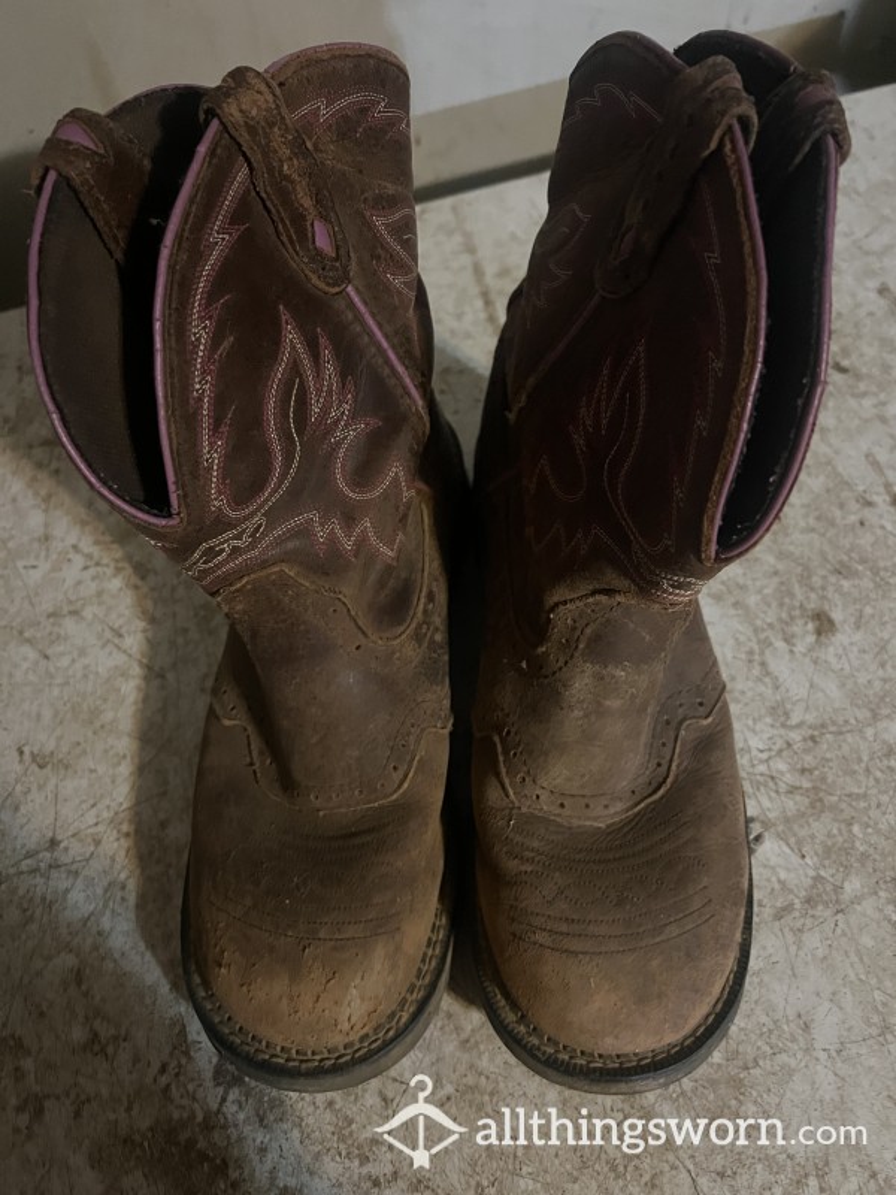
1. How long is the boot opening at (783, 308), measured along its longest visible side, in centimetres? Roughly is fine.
~15 cm
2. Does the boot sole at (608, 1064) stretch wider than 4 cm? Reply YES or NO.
YES
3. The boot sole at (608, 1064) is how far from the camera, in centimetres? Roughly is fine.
~50 cm
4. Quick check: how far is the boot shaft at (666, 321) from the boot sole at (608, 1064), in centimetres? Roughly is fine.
~27 cm
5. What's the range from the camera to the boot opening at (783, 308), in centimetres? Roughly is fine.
~40 cm
